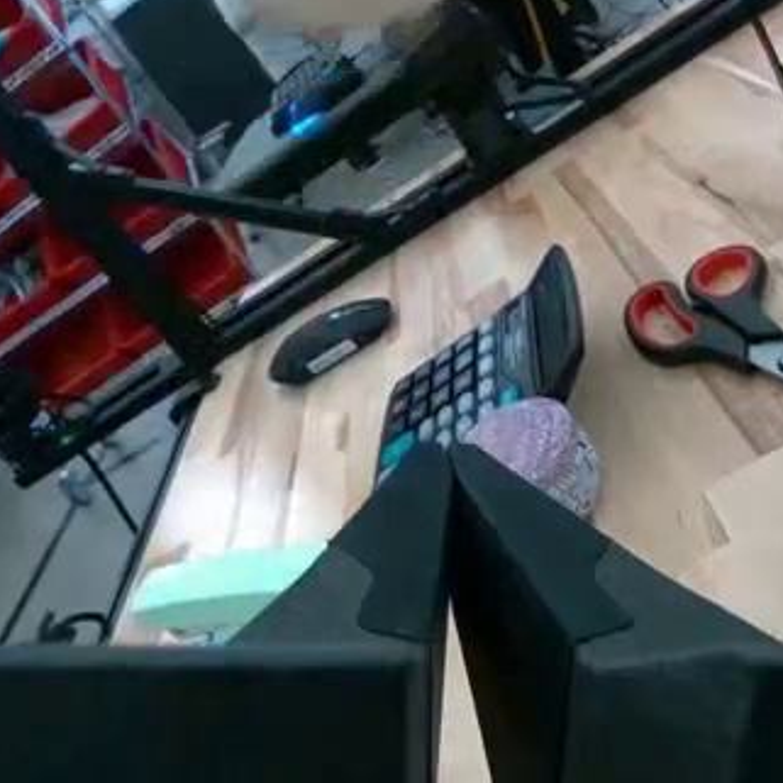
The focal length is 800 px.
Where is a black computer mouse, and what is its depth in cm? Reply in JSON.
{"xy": [340, 332], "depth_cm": 60.9}
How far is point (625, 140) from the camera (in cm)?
58.5
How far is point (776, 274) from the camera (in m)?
0.37
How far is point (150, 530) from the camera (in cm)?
58.6
